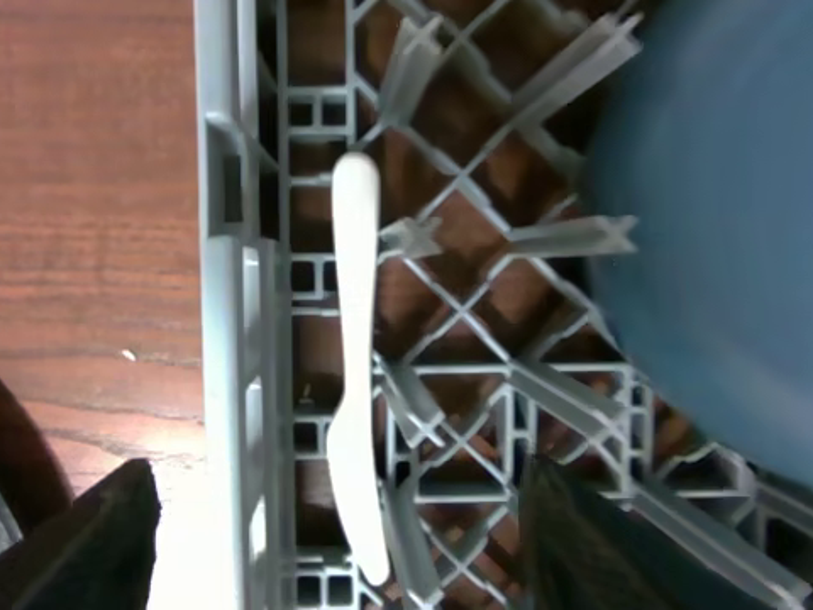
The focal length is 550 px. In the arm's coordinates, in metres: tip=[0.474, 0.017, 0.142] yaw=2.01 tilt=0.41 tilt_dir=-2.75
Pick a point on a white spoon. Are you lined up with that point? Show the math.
White spoon: at (359, 390)
Going straight down, the gripper lands at: (333, 375)
Offset right in the image: about 0.011 m
Offset up in the image: about -0.003 m
Image right, in the arm's axes = (cos(yaw), sin(yaw)) = (cos(2.01), sin(2.01)) = (-0.425, 0.905)
Image up, in the arm's axes = (-sin(yaw), cos(yaw)) = (-0.905, -0.425)
Move = offset right * image right + offset up * image up = 0.011 * (-0.425, 0.905) + (-0.003) * (-0.905, -0.425) = (-0.002, 0.011) m
Target = tip + move = (0.474, 0.017) + (-0.002, 0.011) = (0.472, 0.028) m
Distance to move = sqrt((-0.002)^2 + 0.011^2) = 0.011 m
Lined up (within 0.02 m)? 0.011 < 0.02, so yes
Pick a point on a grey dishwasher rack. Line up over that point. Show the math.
Grey dishwasher rack: at (227, 255)
Going straight down, the gripper lands at: (333, 375)
Offset right in the image: about -0.028 m
Offset up in the image: about 0.046 m
Image right, in the arm's axes = (cos(yaw), sin(yaw)) = (cos(2.01), sin(2.01)) = (-0.425, 0.905)
Image up, in the arm's axes = (-sin(yaw), cos(yaw)) = (-0.905, -0.425)
Move = offset right * image right + offset up * image up = -0.028 * (-0.425, 0.905) + 0.046 * (-0.905, -0.425) = (-0.030, -0.045) m
Target = tip + move = (0.474, 0.017) + (-0.030, -0.045) = (0.444, -0.028) m
Distance to move = sqrt((-0.030)^2 + (-0.045)^2) = 0.054 m
Lined up before moving (within 0.02 m)? 0.054 >= 0.02, so no
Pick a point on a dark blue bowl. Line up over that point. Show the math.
Dark blue bowl: at (751, 222)
Going straight down, the gripper lands at: (333, 375)
Offset right in the image: about 0.110 m
Offset up in the image: about 0.055 m
Image right, in the arm's axes = (cos(yaw), sin(yaw)) = (cos(2.01), sin(2.01)) = (-0.425, 0.905)
Image up, in the arm's axes = (-sin(yaw), cos(yaw)) = (-0.905, -0.425)
Move = offset right * image right + offset up * image up = 0.110 * (-0.425, 0.905) + 0.055 * (-0.905, -0.425) = (-0.097, 0.076) m
Target = tip + move = (0.474, 0.017) + (-0.097, 0.076) = (0.377, 0.093) m
Distance to move = sqrt((-0.097)^2 + 0.076^2) = 0.123 m
Lined up before moving (within 0.02 m)? 0.123 >= 0.02, so no
